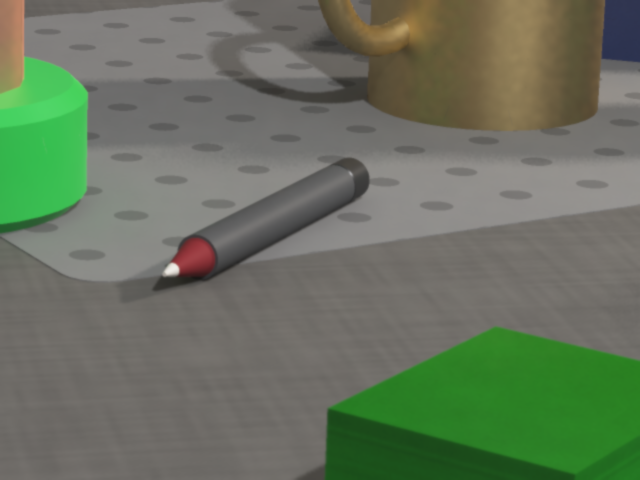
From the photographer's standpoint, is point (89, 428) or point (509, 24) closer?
point (89, 428)

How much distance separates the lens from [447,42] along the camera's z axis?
2.773ft

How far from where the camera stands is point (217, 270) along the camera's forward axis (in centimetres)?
68.6

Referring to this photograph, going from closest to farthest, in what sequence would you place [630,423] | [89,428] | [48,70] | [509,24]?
[630,423] → [89,428] → [48,70] → [509,24]

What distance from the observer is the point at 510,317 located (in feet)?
2.191

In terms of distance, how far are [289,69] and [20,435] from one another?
1.202ft

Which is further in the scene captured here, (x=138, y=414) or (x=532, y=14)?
(x=532, y=14)

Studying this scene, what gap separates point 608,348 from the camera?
0.647 meters

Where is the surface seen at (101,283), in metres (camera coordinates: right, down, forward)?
(-0.057, 0.011, 0.683)

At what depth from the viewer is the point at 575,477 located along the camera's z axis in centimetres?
48.6

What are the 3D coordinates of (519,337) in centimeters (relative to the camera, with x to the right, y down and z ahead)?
(4.2, 2.1, 55.9)

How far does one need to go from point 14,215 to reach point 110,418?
0.142m

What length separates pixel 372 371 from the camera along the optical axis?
62.5cm

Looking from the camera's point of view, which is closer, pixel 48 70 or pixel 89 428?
pixel 89 428

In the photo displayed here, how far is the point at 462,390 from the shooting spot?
0.526m

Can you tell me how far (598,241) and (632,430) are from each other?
23.1 centimetres

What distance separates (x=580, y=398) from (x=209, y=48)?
44.9 centimetres

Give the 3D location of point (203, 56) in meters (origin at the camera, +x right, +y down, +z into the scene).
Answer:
(-0.041, -0.065, 0.939)

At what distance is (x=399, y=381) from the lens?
53.0 centimetres

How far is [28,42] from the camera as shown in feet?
3.119

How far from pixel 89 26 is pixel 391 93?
6.41 inches

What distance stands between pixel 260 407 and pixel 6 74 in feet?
0.562

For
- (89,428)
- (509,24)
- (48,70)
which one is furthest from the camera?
(509,24)
